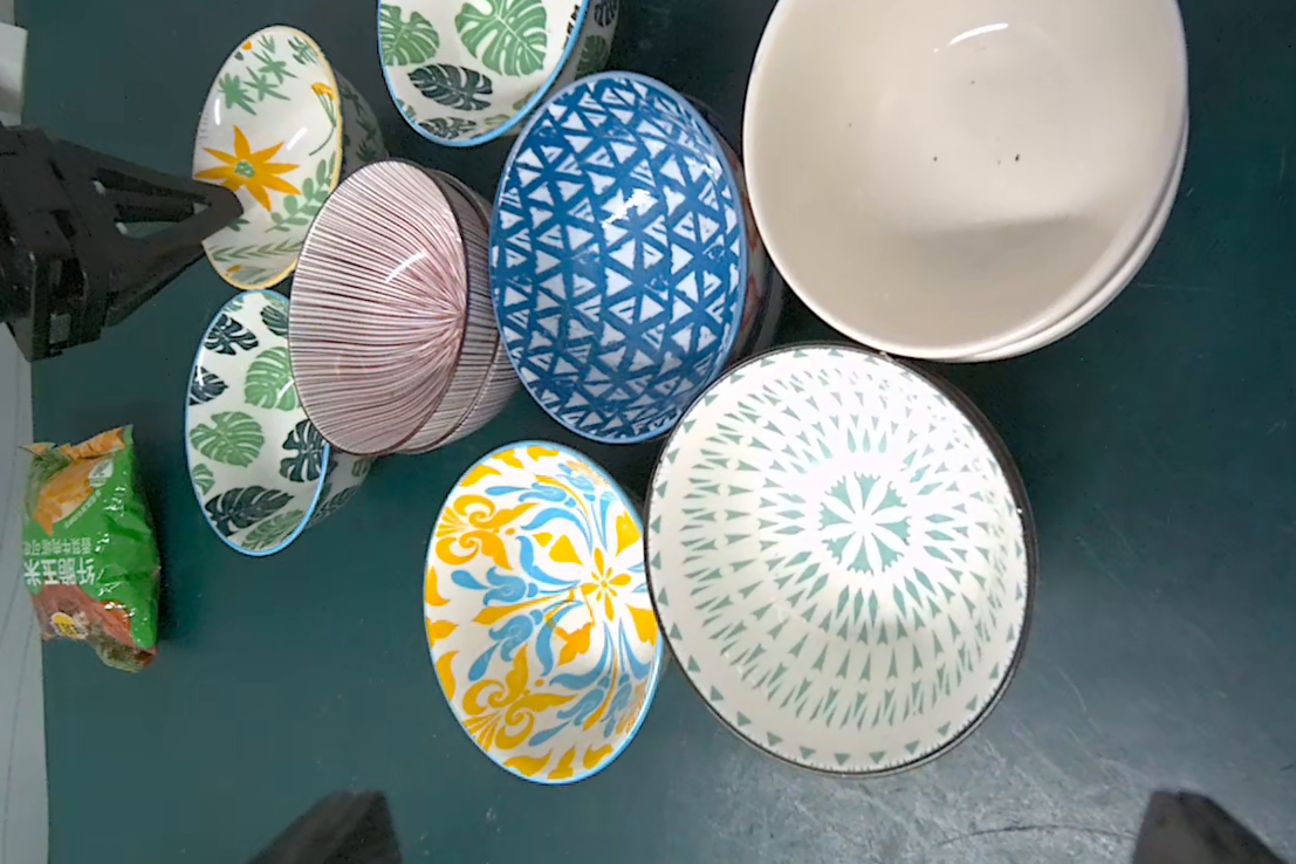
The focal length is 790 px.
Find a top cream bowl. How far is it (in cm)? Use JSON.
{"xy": [969, 63], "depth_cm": 24.6}
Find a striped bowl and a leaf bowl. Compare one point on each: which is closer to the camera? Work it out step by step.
Striped bowl: at (399, 361), depth: about 36.9 cm
Leaf bowl: at (267, 467), depth: about 43.5 cm
Depths: 36.9 < 43.5
Answer: striped bowl
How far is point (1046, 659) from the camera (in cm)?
27.1
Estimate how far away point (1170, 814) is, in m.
0.090
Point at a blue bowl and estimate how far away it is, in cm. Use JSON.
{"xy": [618, 233], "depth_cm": 32.3}
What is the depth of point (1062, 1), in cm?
21.5
